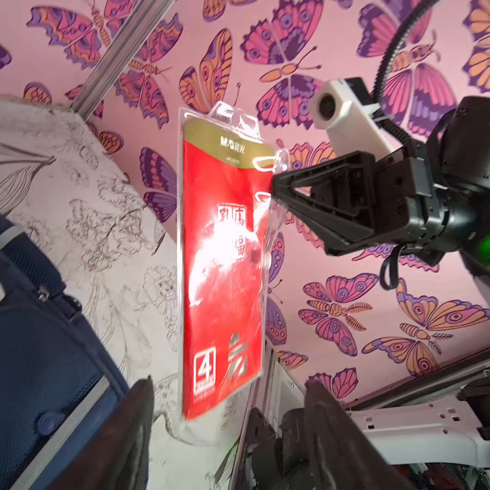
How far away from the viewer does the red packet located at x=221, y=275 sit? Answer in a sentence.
The depth is 17.7 centimeters.
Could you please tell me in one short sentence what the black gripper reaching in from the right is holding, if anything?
It is holding a red packet in a clear plastic sleeve.
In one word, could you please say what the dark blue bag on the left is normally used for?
Carrying
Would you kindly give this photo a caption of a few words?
Robot gripper holding a red packet
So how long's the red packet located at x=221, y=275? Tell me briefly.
Estimated 17.6 centimeters.
